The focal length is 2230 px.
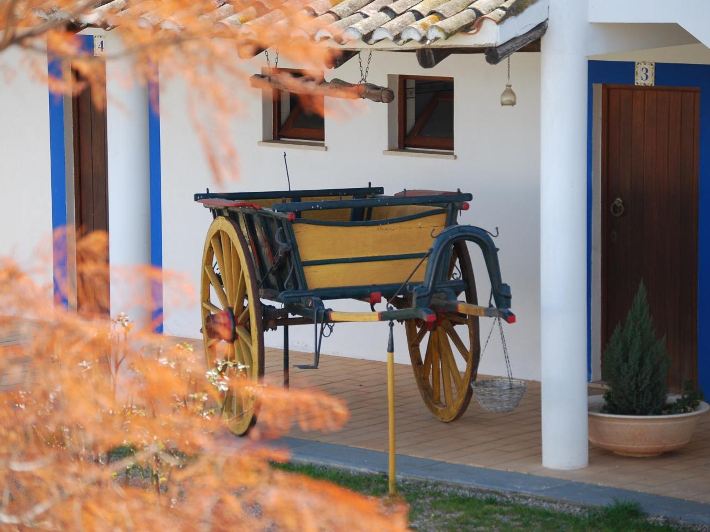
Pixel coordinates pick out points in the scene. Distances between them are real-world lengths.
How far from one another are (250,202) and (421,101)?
15.8 ft

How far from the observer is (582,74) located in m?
12.0

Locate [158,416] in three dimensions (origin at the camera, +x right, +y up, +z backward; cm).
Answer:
(-33, -25, -377)

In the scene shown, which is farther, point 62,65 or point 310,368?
point 310,368

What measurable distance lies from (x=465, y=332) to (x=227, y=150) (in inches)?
562

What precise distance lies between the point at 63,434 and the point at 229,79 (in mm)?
705

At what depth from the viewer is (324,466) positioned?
498 inches

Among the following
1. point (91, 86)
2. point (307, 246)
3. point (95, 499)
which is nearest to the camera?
point (95, 499)

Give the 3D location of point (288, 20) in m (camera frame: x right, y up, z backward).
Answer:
(-0.10, 0.36, -3.22)

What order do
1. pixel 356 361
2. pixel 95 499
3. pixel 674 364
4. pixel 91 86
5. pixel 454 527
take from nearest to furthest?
pixel 95 499 → pixel 91 86 → pixel 454 527 → pixel 674 364 → pixel 356 361

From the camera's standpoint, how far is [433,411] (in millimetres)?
14925

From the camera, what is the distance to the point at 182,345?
511cm

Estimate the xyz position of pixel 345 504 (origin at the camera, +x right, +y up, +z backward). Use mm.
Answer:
(-14, -349, -3264)

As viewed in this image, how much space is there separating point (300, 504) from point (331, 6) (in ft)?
29.6

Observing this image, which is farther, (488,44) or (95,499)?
(488,44)

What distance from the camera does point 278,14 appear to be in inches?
127

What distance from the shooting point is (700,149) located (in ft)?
49.7

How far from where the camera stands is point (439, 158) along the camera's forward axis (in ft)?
57.2

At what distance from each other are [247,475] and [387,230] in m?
9.41

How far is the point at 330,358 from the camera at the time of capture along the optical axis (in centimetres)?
1909

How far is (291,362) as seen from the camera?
18.7m

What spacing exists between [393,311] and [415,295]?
0.20 metres

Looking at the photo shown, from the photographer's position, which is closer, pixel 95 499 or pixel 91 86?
pixel 95 499
